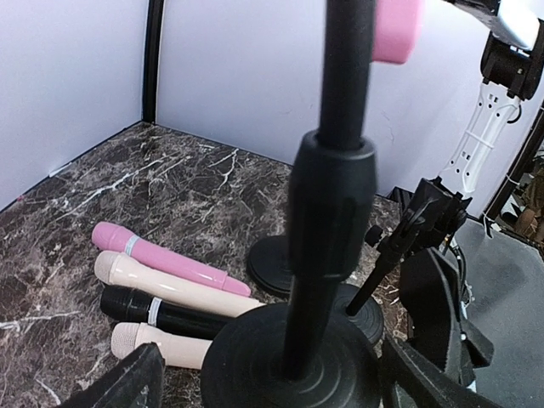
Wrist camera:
Of pixel x=468, y=131 and pixel x=408, y=374, the more remote from the camera is pixel x=468, y=131.
The camera is separated from pixel x=23, y=181 by 44.5 cm.
By my estimate, pixel x=304, y=394 is 7.9 cm from the camera.
